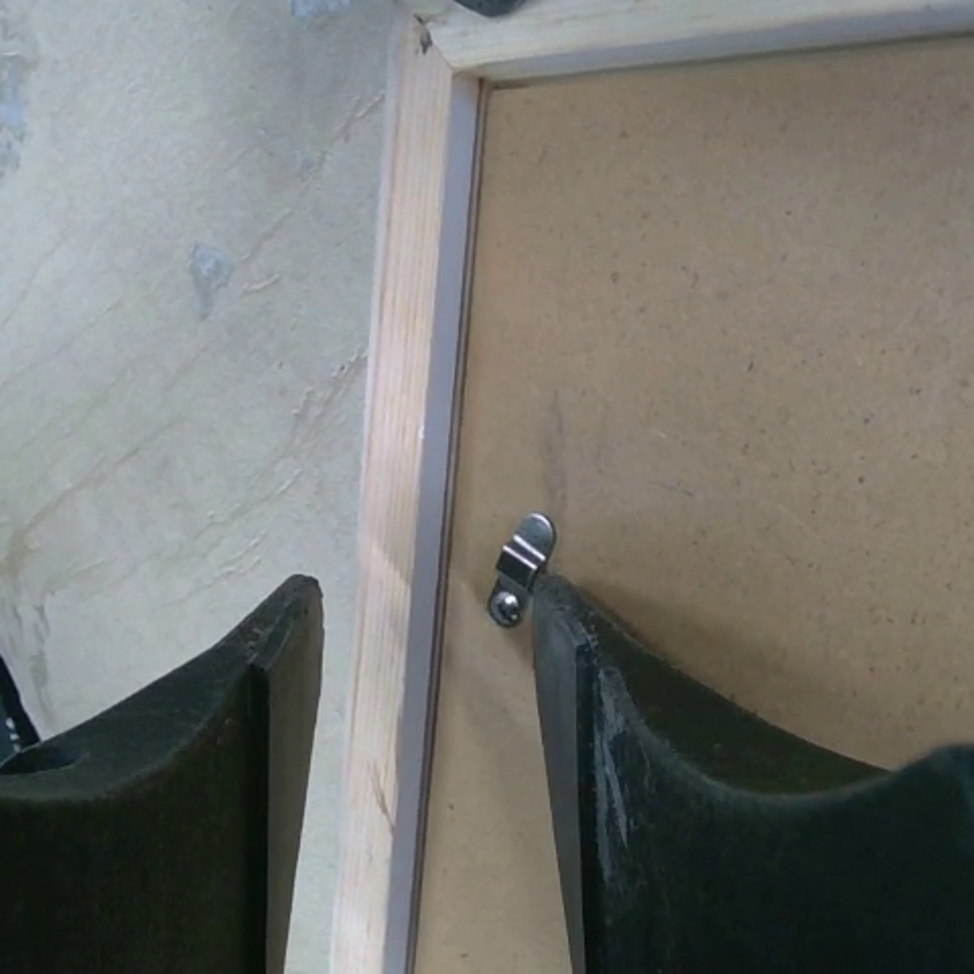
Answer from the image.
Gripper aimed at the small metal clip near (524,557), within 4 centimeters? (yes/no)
yes
